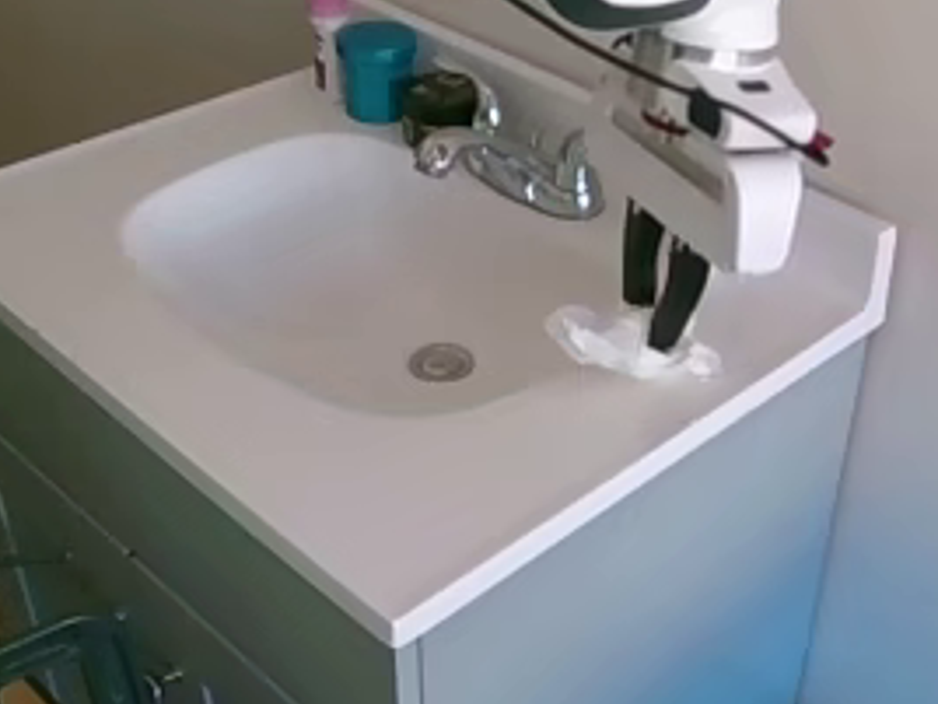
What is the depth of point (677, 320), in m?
0.91
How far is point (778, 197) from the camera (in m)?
0.80
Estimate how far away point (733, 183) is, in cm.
79.3
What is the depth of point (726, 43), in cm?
80.0
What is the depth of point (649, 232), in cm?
92.1
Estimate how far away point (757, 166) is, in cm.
79.4
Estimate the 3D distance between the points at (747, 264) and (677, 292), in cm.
8.3
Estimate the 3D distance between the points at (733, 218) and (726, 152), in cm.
3.9
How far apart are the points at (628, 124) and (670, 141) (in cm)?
5.3
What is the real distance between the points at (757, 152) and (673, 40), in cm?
8.3
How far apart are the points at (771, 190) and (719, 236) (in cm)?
4.4
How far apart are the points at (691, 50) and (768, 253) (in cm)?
12.7
